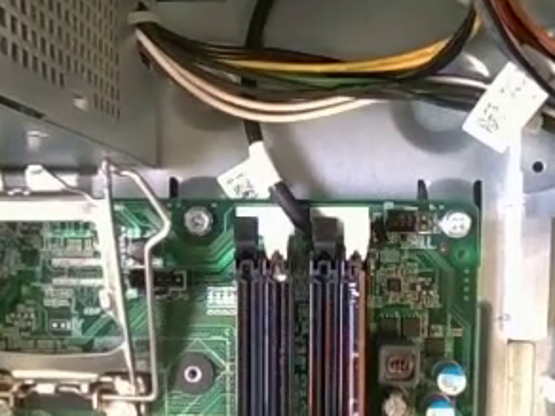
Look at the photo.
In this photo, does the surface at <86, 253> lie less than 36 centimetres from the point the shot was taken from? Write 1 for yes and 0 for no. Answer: 1
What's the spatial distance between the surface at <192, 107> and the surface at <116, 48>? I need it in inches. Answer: 1.6 inches
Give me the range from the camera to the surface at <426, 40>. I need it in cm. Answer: 22.0 centimetres
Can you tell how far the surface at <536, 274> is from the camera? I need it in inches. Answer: 8.3 inches
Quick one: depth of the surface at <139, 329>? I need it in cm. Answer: 20.9 centimetres
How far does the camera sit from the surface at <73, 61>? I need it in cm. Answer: 15.2 centimetres
